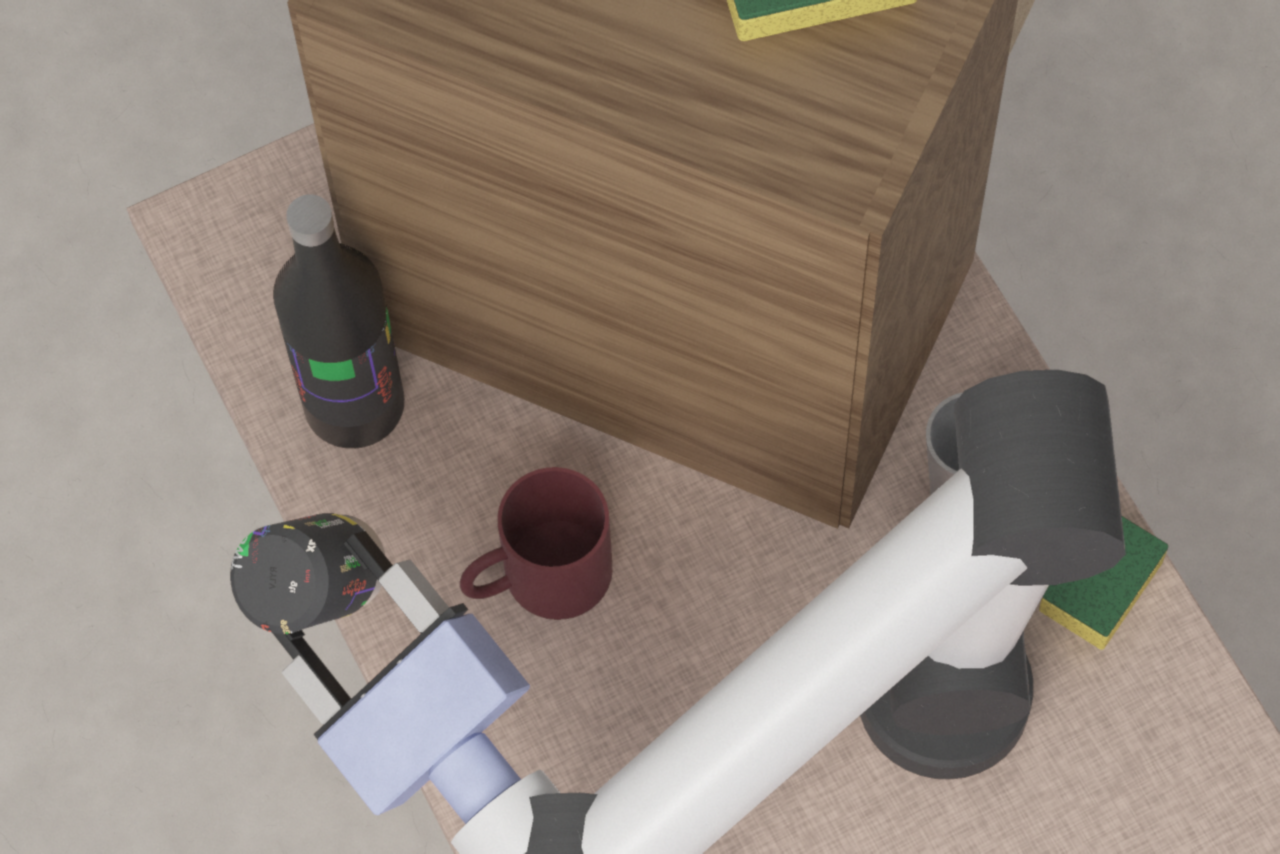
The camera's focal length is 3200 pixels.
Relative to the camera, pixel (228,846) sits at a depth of 308 centimeters.
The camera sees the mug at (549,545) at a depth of 234 centimeters.
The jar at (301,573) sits 197 centimeters from the camera.
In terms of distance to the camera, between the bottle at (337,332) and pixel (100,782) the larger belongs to pixel (100,782).
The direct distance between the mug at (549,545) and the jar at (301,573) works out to 40 centimeters.
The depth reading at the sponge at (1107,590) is 229 centimeters.
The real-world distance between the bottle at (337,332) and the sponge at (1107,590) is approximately 58 centimeters.
